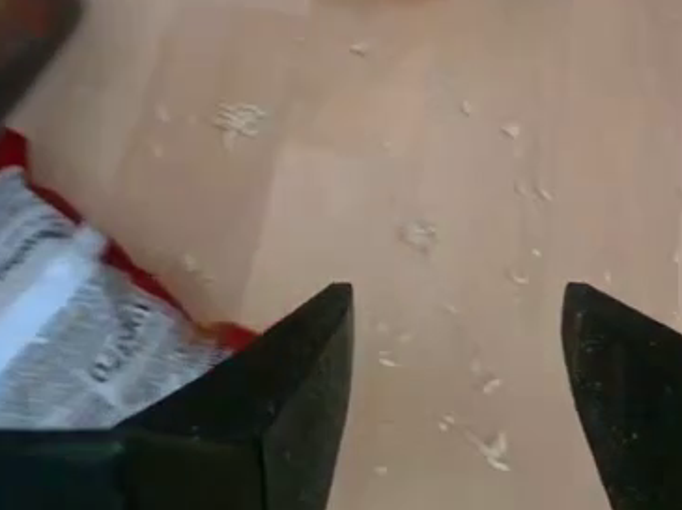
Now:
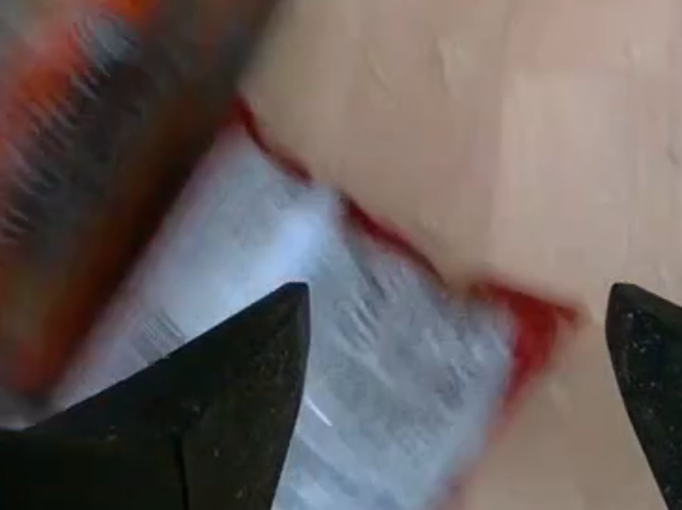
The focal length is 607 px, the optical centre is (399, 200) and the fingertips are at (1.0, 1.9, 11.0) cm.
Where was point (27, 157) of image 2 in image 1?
out of view
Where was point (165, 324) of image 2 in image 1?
out of view
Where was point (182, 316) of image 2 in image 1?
out of view
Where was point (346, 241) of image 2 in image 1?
[106, 282]
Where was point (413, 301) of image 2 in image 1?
[163, 341]
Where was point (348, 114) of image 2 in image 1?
[126, 154]
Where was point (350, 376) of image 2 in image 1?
[89, 408]
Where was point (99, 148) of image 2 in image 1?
out of view
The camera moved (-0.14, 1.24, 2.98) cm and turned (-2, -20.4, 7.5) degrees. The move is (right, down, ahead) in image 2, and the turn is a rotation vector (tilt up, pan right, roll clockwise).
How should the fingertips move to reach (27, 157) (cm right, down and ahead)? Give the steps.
In image 1: out of view, so can't triangulate
Depth ≈ 14.1 cm
Right of the camera = (x - centre x) * depth / focal length = (27 - 399) * 14.1 / 607 = -8.6 cm
Down from the camera = (y - centre y) * depth / focal length = (157 - 200) * 14.1 / 607 = -1.0 cm
From the fingertips = (right, down, depth) - fingertips = (-8.6, -1.0, 14.1) - (1.0, 1.9, 11.0) = (-9.6, -2.9, 3.1) cm
If I closed now, would that point be between the fingertips? no
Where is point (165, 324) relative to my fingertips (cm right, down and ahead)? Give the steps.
In image 1: out of view, so can't triangulate
Depth ≈ 16.7 cm
Right of the camera = (x - centre x) * depth / focal length = (165 - 399) * 16.7 / 607 = -6.4 cm
Down from the camera = (y - centre y) * depth / focal length = (324 - 200) * 16.7 / 607 = 3.4 cm
From the fingertips = (right, down, depth) - fingertips = (-6.4, 3.4, 16.7) - (1.0, 1.9, 11.0) = (-7.4, 1.5, 5.7) cm
If I closed now, would that point be between the fingertips? no
